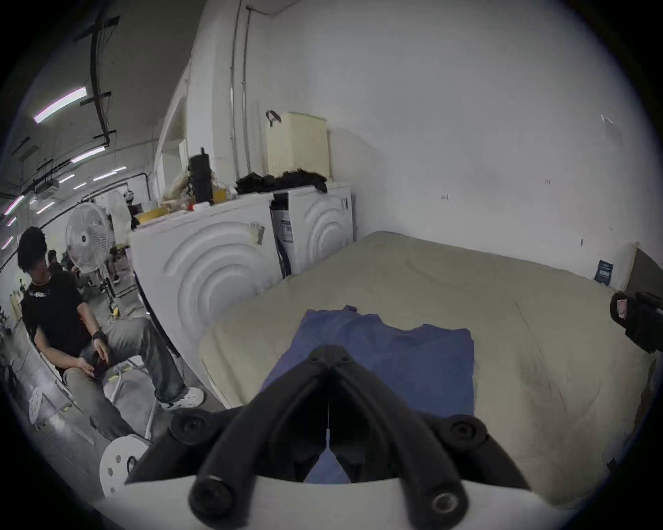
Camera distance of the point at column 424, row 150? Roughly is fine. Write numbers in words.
ninety-six centimetres
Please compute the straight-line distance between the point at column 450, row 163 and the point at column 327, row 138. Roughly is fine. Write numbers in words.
eighty-four centimetres
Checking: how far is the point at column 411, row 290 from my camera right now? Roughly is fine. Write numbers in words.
sixty-two centimetres
